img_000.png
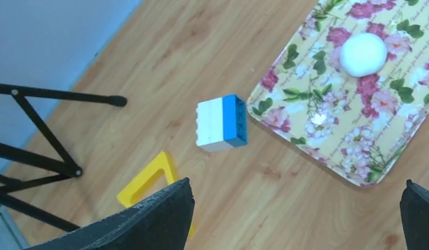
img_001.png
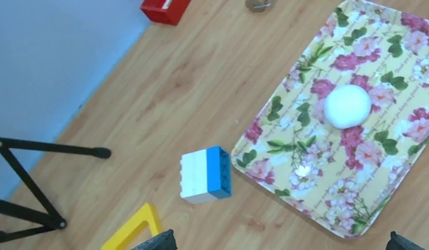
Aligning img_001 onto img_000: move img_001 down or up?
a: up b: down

a: up

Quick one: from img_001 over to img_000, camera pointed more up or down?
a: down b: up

a: down

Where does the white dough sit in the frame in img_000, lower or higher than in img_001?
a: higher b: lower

a: higher

